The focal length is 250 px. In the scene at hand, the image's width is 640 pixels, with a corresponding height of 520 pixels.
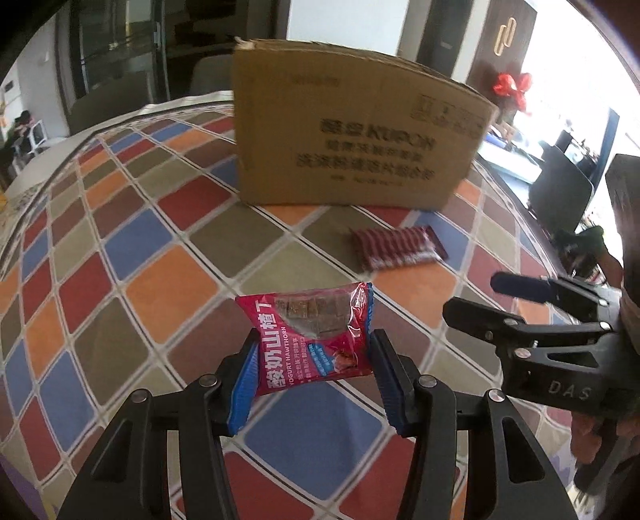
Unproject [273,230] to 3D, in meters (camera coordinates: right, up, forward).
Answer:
(-0.039, 0.037, 0.214)

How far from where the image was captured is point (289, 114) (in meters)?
0.151

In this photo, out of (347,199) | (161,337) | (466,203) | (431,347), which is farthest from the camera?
(466,203)

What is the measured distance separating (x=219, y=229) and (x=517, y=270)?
1.112ft

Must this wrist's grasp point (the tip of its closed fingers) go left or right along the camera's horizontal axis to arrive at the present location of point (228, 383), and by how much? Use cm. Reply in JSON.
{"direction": "left", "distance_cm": 3.0}

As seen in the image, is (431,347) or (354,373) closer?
(354,373)

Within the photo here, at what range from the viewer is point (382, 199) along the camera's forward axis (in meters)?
0.238

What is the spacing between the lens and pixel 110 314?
0.147 metres

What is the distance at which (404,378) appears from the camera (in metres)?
0.076

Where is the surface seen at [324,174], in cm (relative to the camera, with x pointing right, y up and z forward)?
(0.7, 8.6, 20.4)

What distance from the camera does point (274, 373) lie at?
9.9cm

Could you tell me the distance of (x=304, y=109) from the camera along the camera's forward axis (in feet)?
0.491

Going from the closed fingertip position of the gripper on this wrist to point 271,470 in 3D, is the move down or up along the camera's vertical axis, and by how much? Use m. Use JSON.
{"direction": "down", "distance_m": 0.084}

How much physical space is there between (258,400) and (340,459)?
6.4 cm

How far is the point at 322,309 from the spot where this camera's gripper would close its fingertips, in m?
0.023

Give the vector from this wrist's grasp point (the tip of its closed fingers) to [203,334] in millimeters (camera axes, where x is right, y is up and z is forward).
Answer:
(-78, -8, 24)

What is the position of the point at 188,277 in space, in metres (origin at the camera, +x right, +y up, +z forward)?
(-0.103, -0.005, 0.177)

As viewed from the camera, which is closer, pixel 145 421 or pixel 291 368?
pixel 145 421

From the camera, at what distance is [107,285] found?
160mm

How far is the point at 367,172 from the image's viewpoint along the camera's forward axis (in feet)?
0.676

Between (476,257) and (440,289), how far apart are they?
0.264 ft

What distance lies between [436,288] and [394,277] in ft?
0.135

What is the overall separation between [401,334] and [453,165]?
16.9 cm

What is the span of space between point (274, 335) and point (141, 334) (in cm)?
12.0

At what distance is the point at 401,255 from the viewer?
0.205 m

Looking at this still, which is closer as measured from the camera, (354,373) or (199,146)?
(354,373)

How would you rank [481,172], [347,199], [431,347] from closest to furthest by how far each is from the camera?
1. [431,347]
2. [347,199]
3. [481,172]
